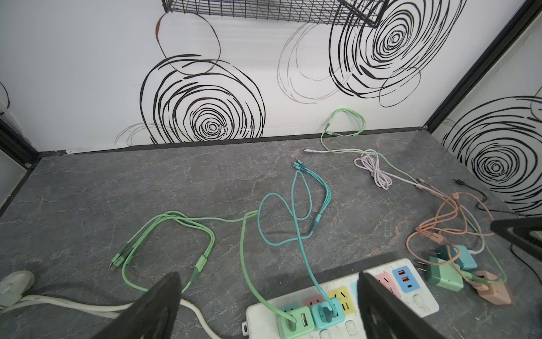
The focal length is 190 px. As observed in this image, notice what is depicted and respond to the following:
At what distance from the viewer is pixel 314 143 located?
560 millimetres

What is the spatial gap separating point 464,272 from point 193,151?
0.61m

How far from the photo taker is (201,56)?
415 millimetres

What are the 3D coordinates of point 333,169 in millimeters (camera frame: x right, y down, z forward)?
(172, -8, 504)

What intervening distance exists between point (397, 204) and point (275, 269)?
0.33 metres

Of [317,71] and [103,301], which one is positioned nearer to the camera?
[103,301]

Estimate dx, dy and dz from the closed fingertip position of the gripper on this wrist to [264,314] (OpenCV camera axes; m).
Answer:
(-0.006, 0.141, 0.180)

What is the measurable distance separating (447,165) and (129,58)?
2.804 ft

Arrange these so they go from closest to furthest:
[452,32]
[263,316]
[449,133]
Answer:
1. [263,316]
2. [452,32]
3. [449,133]

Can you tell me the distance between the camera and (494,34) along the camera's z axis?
0.50 metres

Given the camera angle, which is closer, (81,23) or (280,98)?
(81,23)

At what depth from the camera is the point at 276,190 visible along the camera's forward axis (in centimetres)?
44.6

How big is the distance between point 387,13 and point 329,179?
0.37m

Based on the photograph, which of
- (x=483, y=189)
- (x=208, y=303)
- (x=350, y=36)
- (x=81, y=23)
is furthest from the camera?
(x=483, y=189)

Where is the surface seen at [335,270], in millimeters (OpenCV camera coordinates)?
(122, 169, 349)

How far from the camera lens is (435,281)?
1.112 feet

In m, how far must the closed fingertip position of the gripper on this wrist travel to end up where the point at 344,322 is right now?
0.27

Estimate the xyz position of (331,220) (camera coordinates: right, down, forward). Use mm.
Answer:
(135, 98, 410)

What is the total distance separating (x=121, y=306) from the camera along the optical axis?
0.927ft

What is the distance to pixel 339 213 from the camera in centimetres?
42.4

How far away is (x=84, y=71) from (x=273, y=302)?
1.809 feet

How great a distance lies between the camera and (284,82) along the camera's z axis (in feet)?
1.61

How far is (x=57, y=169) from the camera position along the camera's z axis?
16.66 inches

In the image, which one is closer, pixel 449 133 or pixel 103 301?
pixel 103 301

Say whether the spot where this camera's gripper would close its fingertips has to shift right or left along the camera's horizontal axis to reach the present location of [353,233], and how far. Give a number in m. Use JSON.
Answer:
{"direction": "right", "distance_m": 0.178}

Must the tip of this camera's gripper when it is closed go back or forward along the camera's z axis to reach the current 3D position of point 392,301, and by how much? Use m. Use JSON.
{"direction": "back", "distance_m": 0.023}

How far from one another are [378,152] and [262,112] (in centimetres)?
36.2
